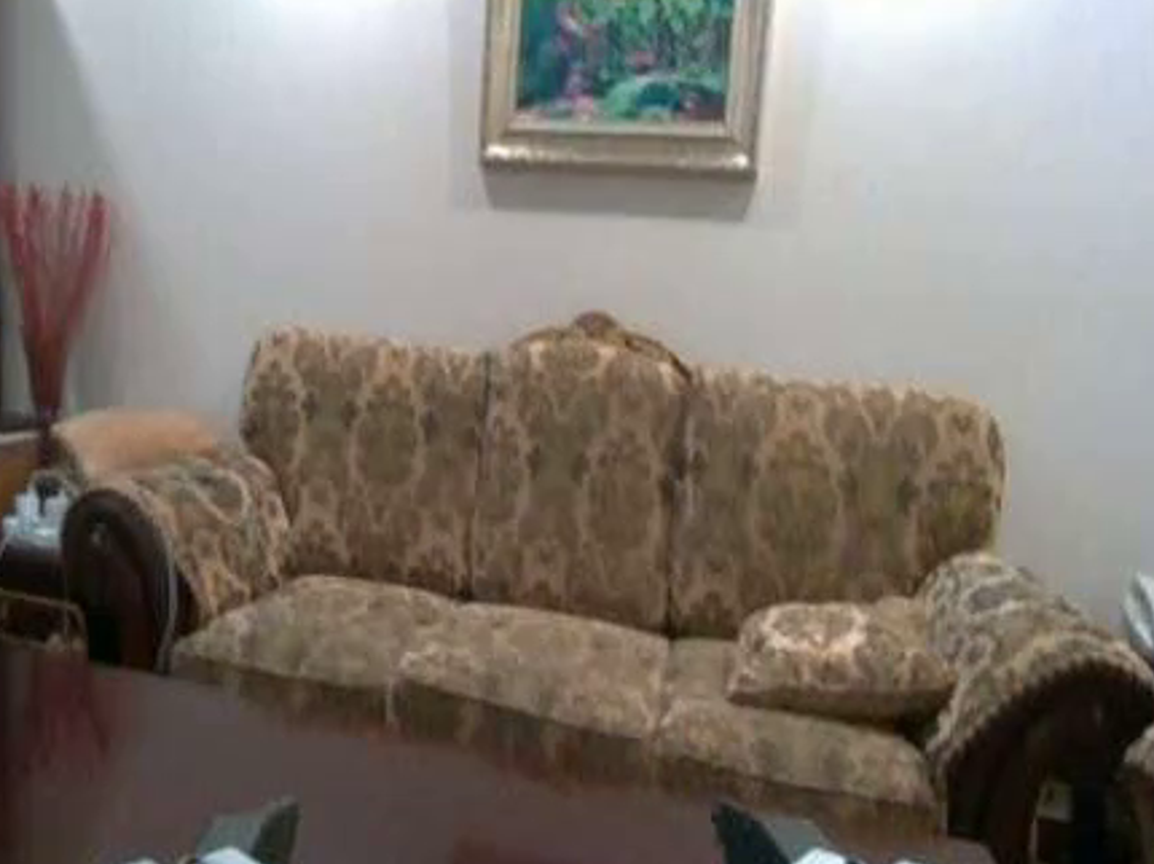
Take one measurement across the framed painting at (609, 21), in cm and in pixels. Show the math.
True size ≈ 76.1 cm
Edges: (490, 16), (766, 28)
Size in the image = √((766 − 490)² + (28 − 16)²) = 276 px
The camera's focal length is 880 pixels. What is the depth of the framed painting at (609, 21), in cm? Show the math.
Depth = focal length × true size / size in the image = 880 × 76.1 / 276 = 242.6 cm
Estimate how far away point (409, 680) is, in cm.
183.1
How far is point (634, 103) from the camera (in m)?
2.457
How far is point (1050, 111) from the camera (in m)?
2.194
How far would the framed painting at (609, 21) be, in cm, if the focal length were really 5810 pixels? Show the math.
Depth = focal length × true size / size in the image = 5810 × 76.1 / 276 = 1602.0 cm
